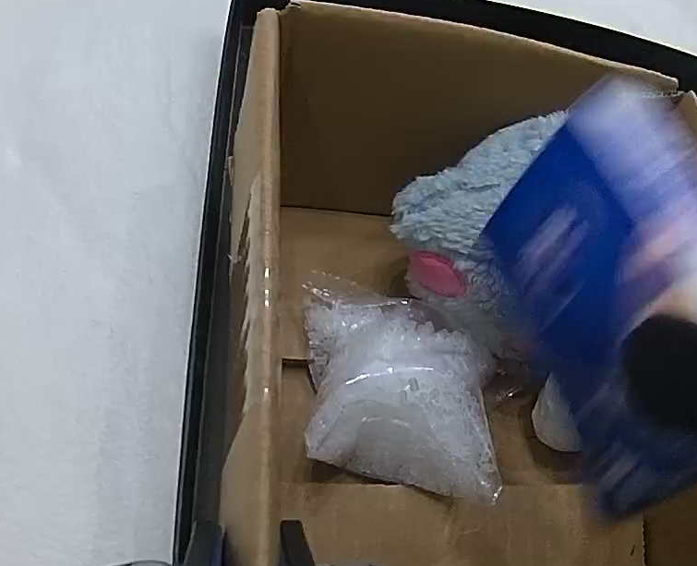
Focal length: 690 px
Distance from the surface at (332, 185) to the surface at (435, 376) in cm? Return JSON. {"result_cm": 8.1}
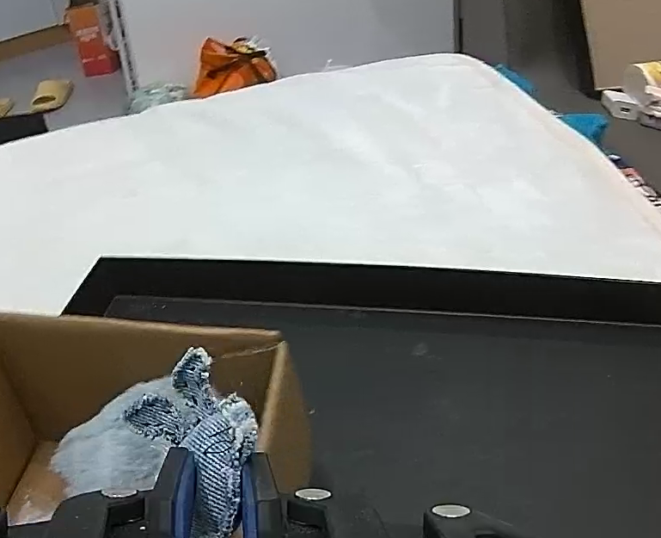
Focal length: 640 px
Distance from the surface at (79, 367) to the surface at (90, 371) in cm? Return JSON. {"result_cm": 0.6}
